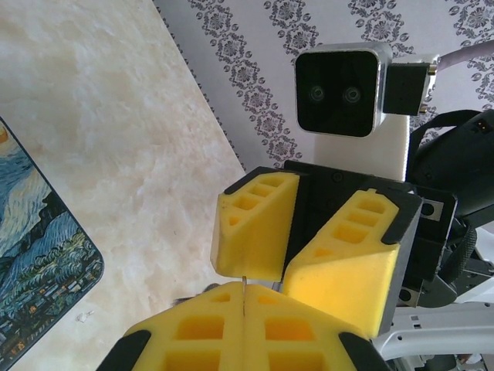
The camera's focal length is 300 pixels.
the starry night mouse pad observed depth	6.9 inches
